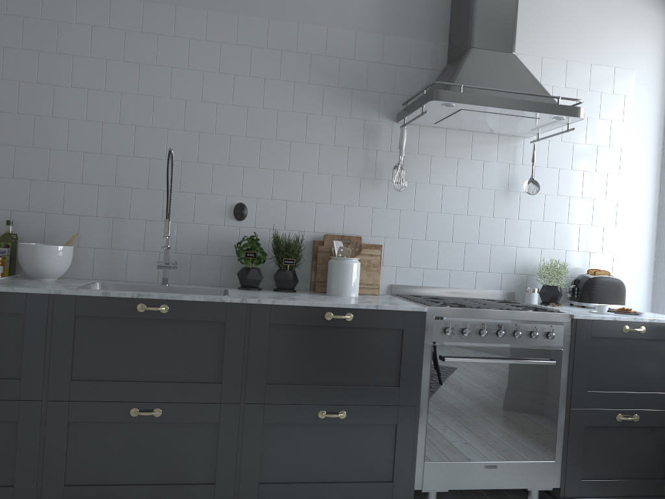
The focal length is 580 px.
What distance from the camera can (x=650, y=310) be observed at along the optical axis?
3695 mm

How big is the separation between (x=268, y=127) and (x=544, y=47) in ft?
5.81

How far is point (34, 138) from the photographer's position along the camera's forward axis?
2.99 m

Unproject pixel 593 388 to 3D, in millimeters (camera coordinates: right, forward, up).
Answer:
(1337, 2946, -709)

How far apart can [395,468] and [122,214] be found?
1909mm

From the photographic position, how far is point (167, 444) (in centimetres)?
255

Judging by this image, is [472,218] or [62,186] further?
[472,218]

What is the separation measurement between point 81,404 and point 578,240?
9.62 feet

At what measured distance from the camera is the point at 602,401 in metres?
2.95

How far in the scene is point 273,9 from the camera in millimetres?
3209

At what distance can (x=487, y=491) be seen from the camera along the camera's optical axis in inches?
125

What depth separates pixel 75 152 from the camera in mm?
3028

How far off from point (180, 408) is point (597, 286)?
242 cm

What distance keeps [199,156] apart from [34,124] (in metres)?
0.85

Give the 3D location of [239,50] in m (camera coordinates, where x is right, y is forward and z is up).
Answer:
(-0.51, 3.18, 1.10)

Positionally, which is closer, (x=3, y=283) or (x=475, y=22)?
(x=3, y=283)

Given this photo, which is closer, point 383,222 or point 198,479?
point 198,479

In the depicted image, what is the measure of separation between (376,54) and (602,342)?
78.4 inches

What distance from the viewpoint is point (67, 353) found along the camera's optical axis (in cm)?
246

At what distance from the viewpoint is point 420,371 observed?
2.76m

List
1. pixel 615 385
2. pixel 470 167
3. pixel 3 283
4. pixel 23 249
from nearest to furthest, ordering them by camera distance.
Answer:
pixel 3 283
pixel 23 249
pixel 615 385
pixel 470 167

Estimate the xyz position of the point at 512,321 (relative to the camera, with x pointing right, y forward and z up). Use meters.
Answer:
(0.89, 2.86, -0.36)

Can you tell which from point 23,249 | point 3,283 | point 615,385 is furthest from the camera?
point 615,385
